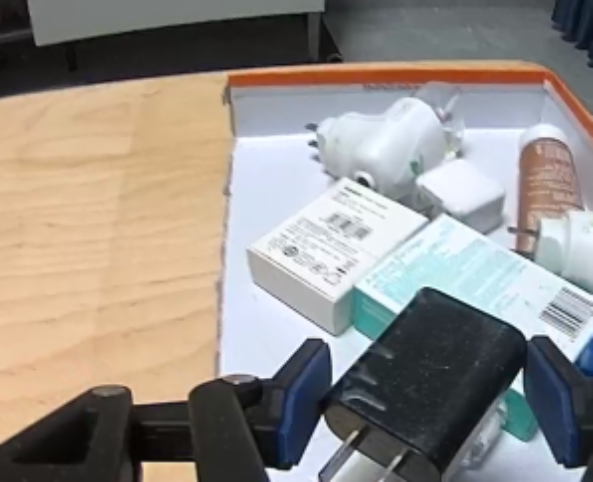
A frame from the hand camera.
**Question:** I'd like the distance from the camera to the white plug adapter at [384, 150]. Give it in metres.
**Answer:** 0.32 metres

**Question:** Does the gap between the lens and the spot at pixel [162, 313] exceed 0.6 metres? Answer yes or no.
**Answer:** no

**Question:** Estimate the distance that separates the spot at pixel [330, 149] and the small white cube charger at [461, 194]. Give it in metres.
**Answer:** 0.08 metres

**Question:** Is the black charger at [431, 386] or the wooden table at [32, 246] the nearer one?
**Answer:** the black charger

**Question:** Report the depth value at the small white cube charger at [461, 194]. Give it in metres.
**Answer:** 0.31 metres

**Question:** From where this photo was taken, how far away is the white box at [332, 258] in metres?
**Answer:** 0.29 metres

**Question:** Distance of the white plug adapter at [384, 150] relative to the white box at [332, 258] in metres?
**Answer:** 0.08 metres

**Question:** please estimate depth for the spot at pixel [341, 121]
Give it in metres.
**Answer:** 0.35 metres

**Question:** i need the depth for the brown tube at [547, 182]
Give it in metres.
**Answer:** 0.32 metres

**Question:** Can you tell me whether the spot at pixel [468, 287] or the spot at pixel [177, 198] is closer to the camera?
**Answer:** the spot at pixel [468, 287]

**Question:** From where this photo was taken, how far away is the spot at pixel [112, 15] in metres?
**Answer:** 1.08 metres

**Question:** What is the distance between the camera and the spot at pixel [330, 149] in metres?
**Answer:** 0.35 metres

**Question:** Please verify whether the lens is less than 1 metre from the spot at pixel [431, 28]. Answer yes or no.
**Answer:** no

